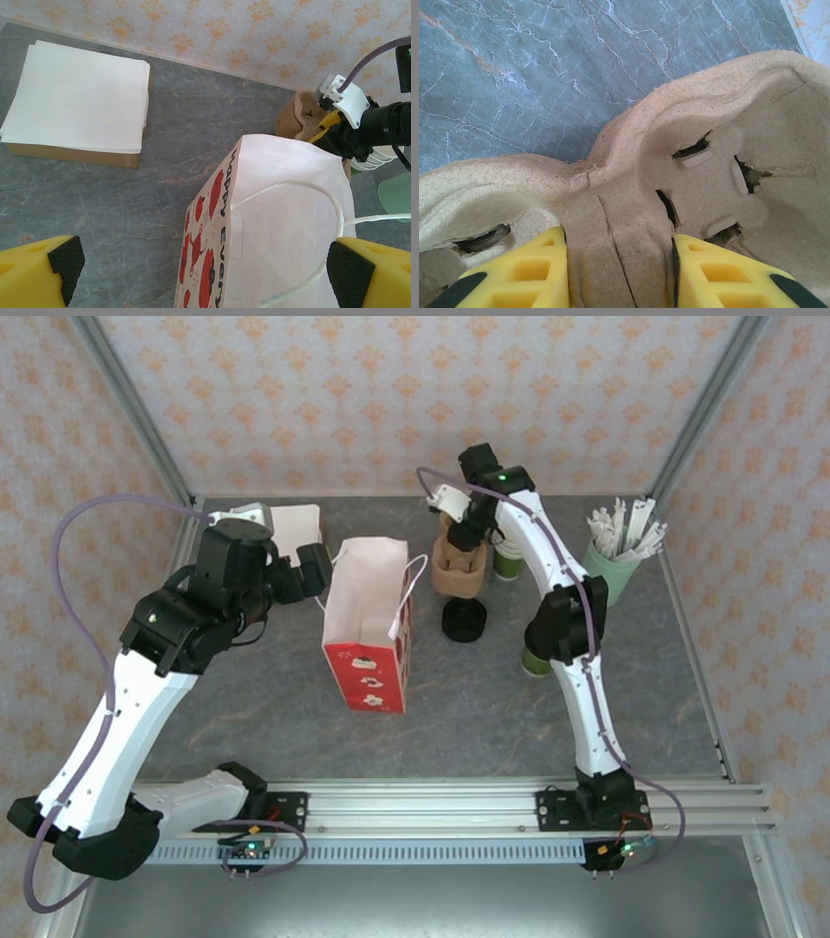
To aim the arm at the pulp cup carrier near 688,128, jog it 2.3 centimeters to the right and 3.9 centimeters up.
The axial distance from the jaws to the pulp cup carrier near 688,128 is 2.0 centimeters.
